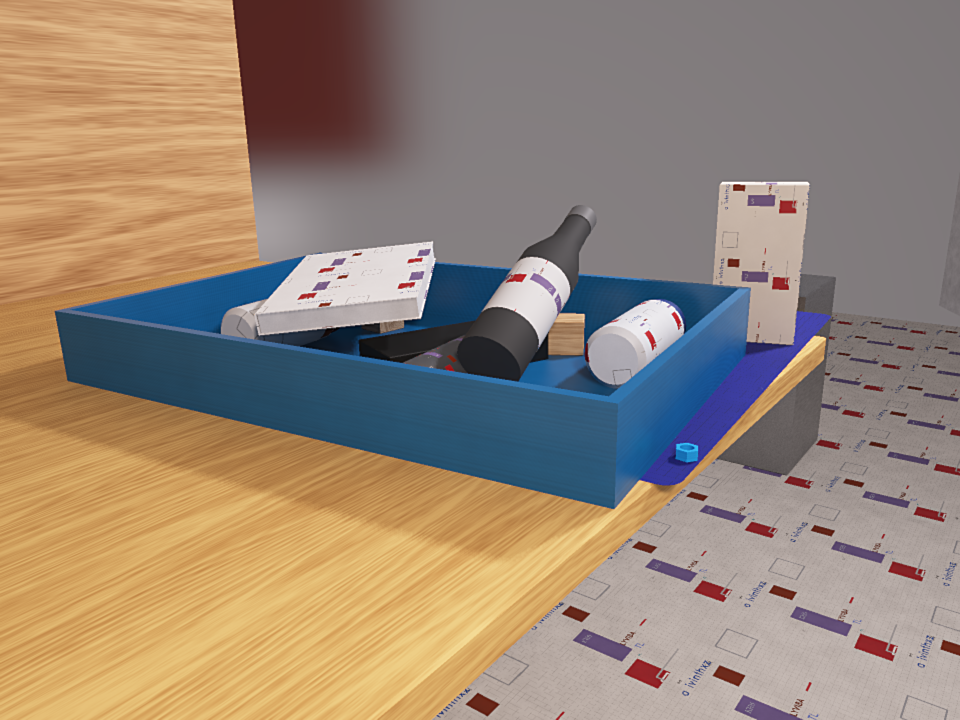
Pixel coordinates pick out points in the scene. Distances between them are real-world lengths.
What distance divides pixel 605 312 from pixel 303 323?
0.350 m

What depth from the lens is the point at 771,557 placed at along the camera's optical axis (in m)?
2.176

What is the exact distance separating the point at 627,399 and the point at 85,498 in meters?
0.384

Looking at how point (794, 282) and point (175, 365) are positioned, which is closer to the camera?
point (175, 365)

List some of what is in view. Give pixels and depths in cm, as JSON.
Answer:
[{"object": "nut", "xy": [686, 452], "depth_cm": 58.0}, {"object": "box", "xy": [763, 252], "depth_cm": 85.8}]

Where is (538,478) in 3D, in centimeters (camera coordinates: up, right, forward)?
(-8.3, 4.1, 53.8)

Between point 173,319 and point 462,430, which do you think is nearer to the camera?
point 462,430

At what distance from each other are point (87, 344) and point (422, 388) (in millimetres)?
403

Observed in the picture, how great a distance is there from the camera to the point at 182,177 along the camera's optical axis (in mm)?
1376

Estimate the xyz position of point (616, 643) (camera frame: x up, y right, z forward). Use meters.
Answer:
(-0.672, 0.324, 1.831)

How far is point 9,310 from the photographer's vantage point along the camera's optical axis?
1.134 metres

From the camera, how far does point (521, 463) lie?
21.34 inches

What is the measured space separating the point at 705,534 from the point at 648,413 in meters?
1.898

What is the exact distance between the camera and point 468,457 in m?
0.564

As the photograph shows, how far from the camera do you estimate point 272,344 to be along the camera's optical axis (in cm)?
64.4

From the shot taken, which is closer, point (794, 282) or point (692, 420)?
point (692, 420)

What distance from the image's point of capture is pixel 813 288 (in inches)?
101.98

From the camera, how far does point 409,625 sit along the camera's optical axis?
1.311 ft
